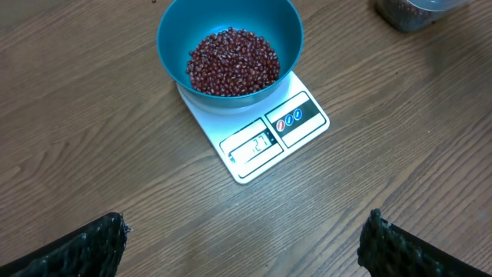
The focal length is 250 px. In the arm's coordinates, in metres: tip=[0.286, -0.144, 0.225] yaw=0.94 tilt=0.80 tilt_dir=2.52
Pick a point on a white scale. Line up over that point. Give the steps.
White scale: pixel (257, 133)
Where the gripper would land: (248, 228)
Offset right in the image ≈ 0.011 m
Offset up in the image ≈ 0.119 m
Image right, in the arm's axes = (cos(yaw), sin(yaw)) = (cos(0.94), sin(0.94)) = (0.590, 0.808)
Image up, in the arm's axes = (-sin(yaw), cos(yaw)) = (-0.808, 0.590)
Move = offset right × image right + offset up × image up = 0.011 × (0.590, 0.808) + 0.119 × (-0.808, 0.590) = (-0.090, 0.079) m
Goal = tip + move = (0.286, -0.144) + (-0.090, 0.079) = (0.196, -0.065) m
Length of the move = √((-0.090)² + 0.079²) = 0.120 m
Lined up to begin with (within 0.02 m)? 0.120 ≥ 0.02, so no
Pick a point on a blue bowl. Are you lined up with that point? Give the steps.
Blue bowl: pixel (195, 18)
Where the gripper would land: (248, 228)
Offset right in the image ≈ -0.070 m
Offset up in the image ≈ 0.256 m
Image right, in the arm's axes = (cos(yaw), sin(yaw)) = (cos(0.94), sin(0.94)) = (0.590, 0.808)
Image up, in the arm's axes = (-sin(yaw), cos(yaw)) = (-0.808, 0.590)
Move = offset right × image right + offset up × image up = -0.070 × (0.590, 0.808) + 0.256 × (-0.808, 0.590) = (-0.248, 0.094) m
Goal = tip + move = (0.286, -0.144) + (-0.248, 0.094) = (0.038, -0.050) m
Length of the move = √((-0.248)² + 0.094²) = 0.265 m
Lined up (within 0.02 m)? 0.265 ≥ 0.02, so no
